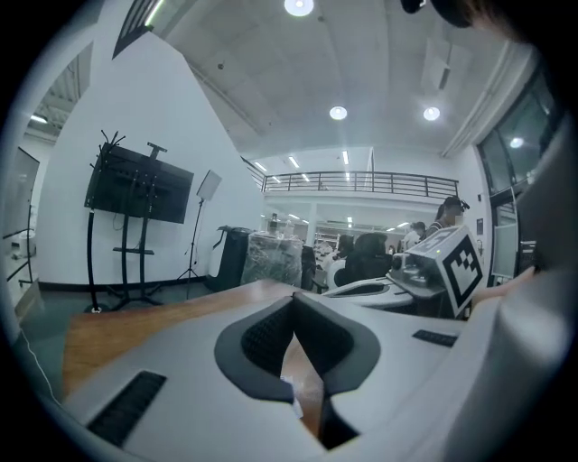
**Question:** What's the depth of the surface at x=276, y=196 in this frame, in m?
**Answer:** 5.121 m or so.

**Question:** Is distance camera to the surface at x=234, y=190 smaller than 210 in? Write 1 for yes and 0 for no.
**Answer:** 1

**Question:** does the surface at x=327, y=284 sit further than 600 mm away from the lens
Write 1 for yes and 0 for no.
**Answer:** 1

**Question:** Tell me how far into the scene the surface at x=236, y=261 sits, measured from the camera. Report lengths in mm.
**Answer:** I'd say 1813 mm.

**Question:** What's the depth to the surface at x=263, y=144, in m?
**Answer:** About 5.771 m from the camera.

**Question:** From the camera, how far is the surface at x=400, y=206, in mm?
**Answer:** Maybe 3689 mm.

